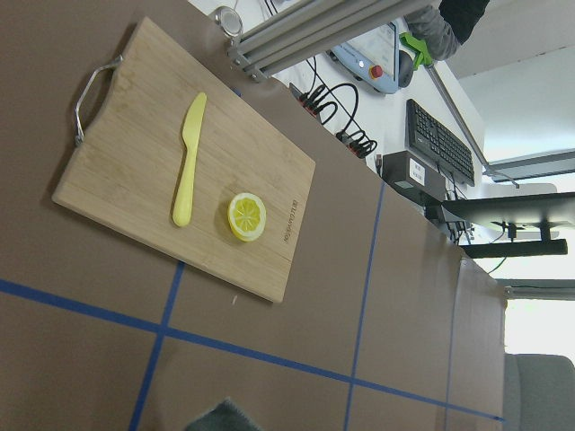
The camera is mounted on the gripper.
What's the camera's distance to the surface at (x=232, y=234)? About 55.1 cm.
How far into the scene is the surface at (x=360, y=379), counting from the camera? About 75.5 cm.
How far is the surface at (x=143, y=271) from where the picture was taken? About 47.4 cm.
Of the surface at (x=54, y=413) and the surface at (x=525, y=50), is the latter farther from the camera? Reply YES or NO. YES
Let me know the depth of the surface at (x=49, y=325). I'd say 40.1 cm.
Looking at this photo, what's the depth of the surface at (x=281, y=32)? Looks like 52.7 cm.
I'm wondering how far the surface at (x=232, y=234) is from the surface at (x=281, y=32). approx 26.5 cm
